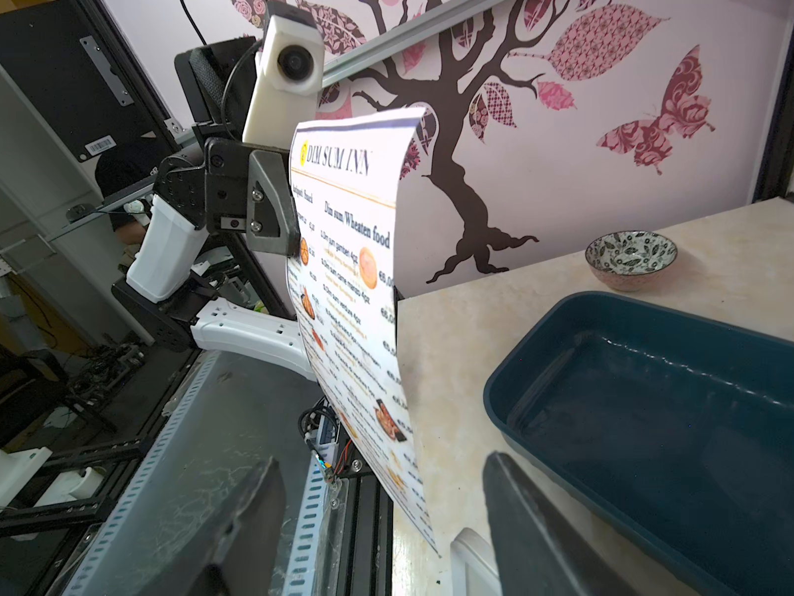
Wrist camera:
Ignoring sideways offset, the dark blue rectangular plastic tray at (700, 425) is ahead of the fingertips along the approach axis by 20 cm.
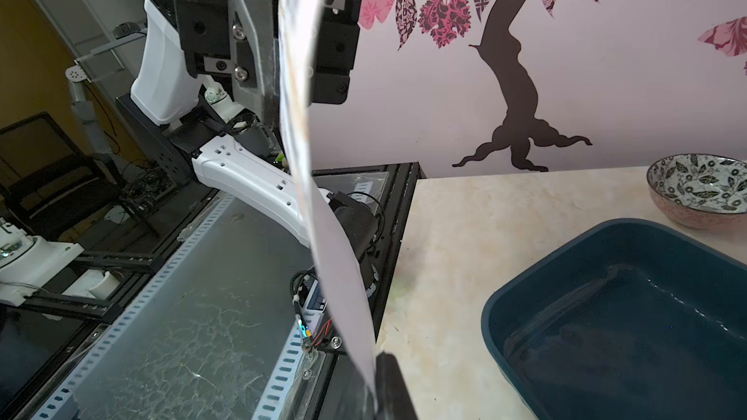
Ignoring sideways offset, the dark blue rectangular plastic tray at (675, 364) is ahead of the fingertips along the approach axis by 15 cm.
